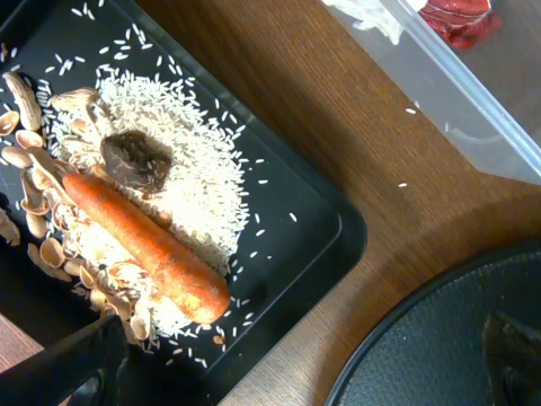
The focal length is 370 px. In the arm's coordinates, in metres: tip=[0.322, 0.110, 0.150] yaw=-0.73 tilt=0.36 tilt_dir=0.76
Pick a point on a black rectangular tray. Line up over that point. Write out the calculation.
Black rectangular tray: at (318, 214)
Spot straight below the gripper: (299, 232)
Gap right in the picture: about 0.012 m
Gap up in the picture: about 0.012 m
Picture right, in the arm's axes = (cos(yaw), sin(yaw)) = (cos(-0.73), sin(-0.73)) = (0.745, -0.667)
Picture up, in the arm's axes = (-sin(yaw), cos(yaw)) = (0.667, 0.745)
Move = gap right * picture right + gap up * picture up = 0.012 * (0.745, -0.667) + 0.012 * (0.667, 0.745) = (0.017, 0.001) m
Goal = tip + move = (0.322, 0.110) + (0.017, 0.001) = (0.339, 0.111) m
Distance to move = sqrt(0.017^2 + 0.001^2) = 0.017 m
Lined up before the move (within 0.02 m)? 0.017 < 0.02, so yes
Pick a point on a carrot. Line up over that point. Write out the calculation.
Carrot: at (144, 244)
Spot straight below the gripper: (299, 232)
Gap right in the picture: about -0.096 m
Gap up in the picture: about -0.004 m
Picture right, in the arm's axes = (cos(yaw), sin(yaw)) = (cos(-0.73), sin(-0.73)) = (0.745, -0.667)
Picture up, in the arm's axes = (-sin(yaw), cos(yaw)) = (0.667, 0.745)
Move = gap right * picture right + gap up * picture up = -0.096 * (0.745, -0.667) + (-0.004) * (0.667, 0.745) = (-0.074, 0.061) m
Goal = tip + move = (0.322, 0.110) + (-0.074, 0.061) = (0.248, 0.171) m
Distance to move = sqrt((-0.074)^2 + 0.061^2) = 0.096 m
Lined up before the move (within 0.02 m)? 0.096 >= 0.02, so no
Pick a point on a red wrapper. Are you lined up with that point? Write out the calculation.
Red wrapper: at (459, 17)
Spot straight below the gripper: (299, 232)
Gap right in the picture: about 0.097 m
Gap up in the picture: about 0.138 m
Picture right, in the arm's axes = (cos(yaw), sin(yaw)) = (cos(-0.73), sin(-0.73)) = (0.745, -0.667)
Picture up, in the arm's axes = (-sin(yaw), cos(yaw)) = (0.667, 0.745)
Move = gap right * picture right + gap up * picture up = 0.097 * (0.745, -0.667) + 0.138 * (0.667, 0.745) = (0.164, 0.038) m
Goal = tip + move = (0.322, 0.110) + (0.164, 0.038) = (0.486, 0.148) m
Distance to move = sqrt(0.164^2 + 0.038^2) = 0.168 m
Lined up (within 0.02 m)? 0.168 >= 0.02, so no
